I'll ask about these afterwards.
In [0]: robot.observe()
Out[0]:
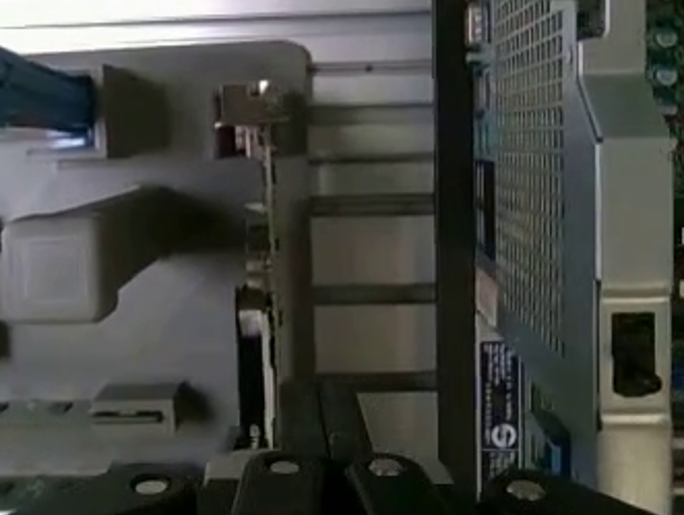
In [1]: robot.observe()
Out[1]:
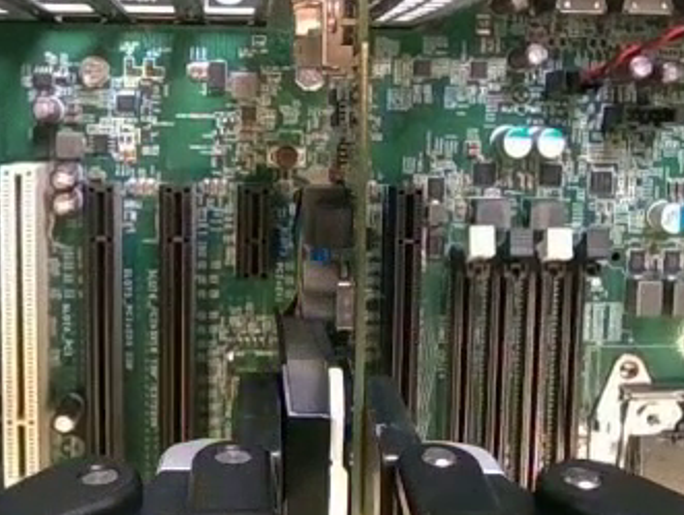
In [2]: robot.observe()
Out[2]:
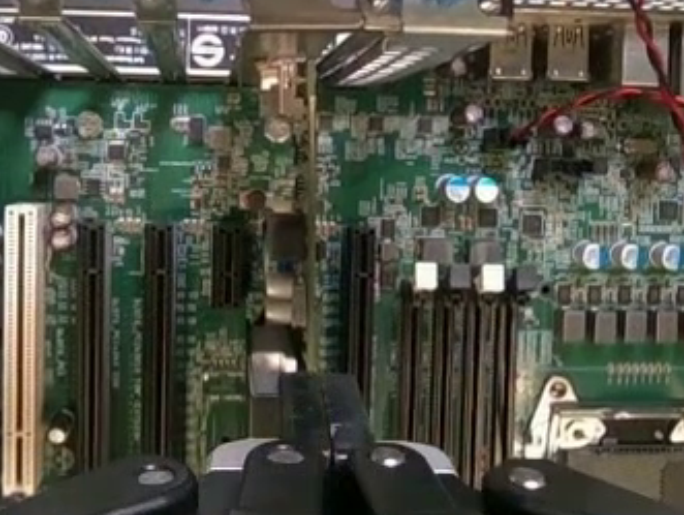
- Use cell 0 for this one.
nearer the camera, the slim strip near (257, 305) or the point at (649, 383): the point at (649, 383)
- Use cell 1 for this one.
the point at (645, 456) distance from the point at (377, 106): 12.7cm
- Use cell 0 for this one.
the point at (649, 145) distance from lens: 18.9cm
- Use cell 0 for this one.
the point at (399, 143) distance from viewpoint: 35.9cm
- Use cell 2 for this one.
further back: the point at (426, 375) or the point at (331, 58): the point at (426, 375)
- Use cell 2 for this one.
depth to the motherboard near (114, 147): 24.5cm
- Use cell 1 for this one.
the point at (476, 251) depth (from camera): 21.6cm
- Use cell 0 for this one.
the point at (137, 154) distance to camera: 35.1cm
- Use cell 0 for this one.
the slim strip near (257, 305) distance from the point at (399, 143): 11.3cm
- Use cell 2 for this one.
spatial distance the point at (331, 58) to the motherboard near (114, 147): 8.9cm
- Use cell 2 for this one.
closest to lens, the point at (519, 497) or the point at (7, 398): the point at (519, 497)
